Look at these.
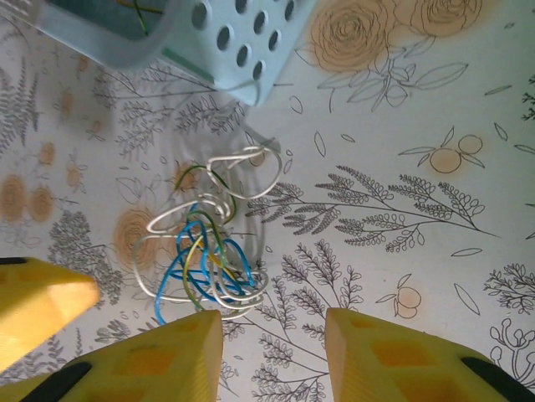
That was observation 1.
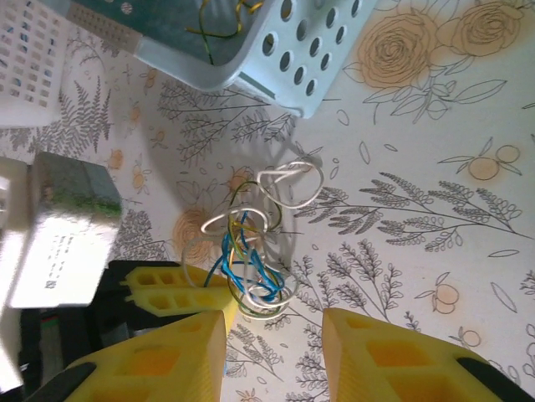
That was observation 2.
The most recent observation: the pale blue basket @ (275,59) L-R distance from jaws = right by 0.002 m
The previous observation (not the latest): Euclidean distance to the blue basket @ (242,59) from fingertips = 0.107 m
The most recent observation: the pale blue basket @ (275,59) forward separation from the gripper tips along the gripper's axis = 0.080 m
